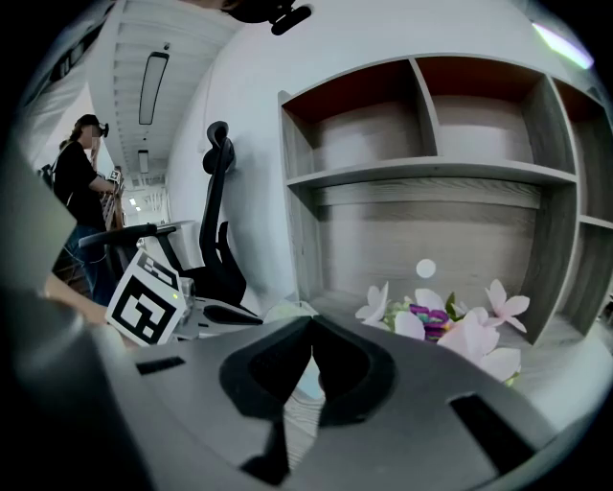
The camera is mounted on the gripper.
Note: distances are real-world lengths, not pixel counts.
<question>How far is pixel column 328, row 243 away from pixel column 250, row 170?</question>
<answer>distance from pixel column 328, row 243 to pixel column 250, row 170 is roughly 47.8 cm</answer>
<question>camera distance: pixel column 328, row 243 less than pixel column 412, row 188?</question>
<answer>No.</answer>
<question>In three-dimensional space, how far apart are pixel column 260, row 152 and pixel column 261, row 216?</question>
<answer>The distance separating pixel column 260, row 152 and pixel column 261, row 216 is roughly 26.8 cm.</answer>
